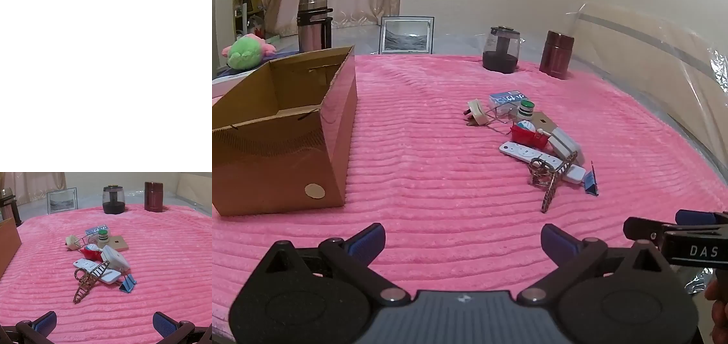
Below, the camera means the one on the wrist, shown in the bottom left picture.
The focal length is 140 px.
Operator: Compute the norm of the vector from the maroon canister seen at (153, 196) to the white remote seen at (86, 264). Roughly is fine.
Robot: 633 mm
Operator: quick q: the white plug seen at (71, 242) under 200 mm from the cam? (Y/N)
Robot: N
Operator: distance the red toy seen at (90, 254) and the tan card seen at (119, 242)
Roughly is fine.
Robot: 115 mm
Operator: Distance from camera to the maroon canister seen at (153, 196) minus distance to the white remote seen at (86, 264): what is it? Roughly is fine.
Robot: 397 mm
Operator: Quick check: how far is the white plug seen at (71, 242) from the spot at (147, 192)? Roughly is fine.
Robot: 586 mm
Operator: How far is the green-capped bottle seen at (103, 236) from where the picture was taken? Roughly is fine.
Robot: 456 mm
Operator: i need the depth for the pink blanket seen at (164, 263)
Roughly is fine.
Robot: 372 mm
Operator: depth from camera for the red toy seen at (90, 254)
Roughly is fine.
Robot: 389 mm
